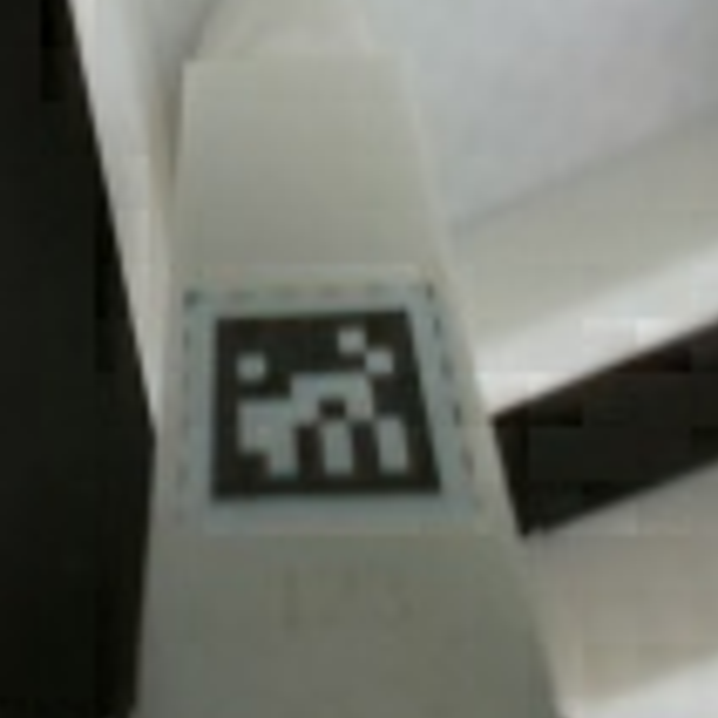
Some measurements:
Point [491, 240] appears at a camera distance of 18 cm.
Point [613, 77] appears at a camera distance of 18 cm.
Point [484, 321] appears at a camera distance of 17 cm.
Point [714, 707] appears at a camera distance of 19 cm.
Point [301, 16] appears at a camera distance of 17 cm.
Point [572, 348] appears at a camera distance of 17 cm.
